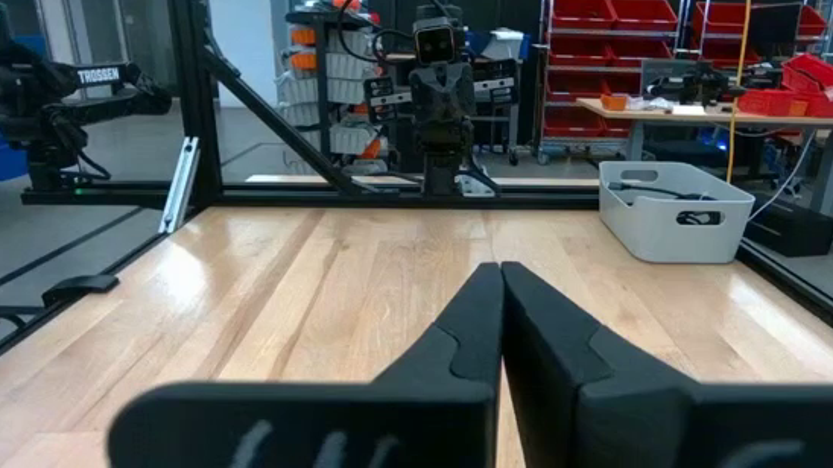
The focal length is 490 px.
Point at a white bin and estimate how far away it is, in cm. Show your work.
Position in the image: (661, 240)
Opposite edges: (601, 212), (750, 212)
Apparent span = 750 - 601 = 149 px
Actual span ≈ 18.2 cm
Depth = focal length × actual span / apparent span = 490 × 18.2 / 149 = 59.9 cm
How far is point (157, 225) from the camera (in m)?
0.674
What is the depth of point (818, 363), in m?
0.400
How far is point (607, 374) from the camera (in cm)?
5.9
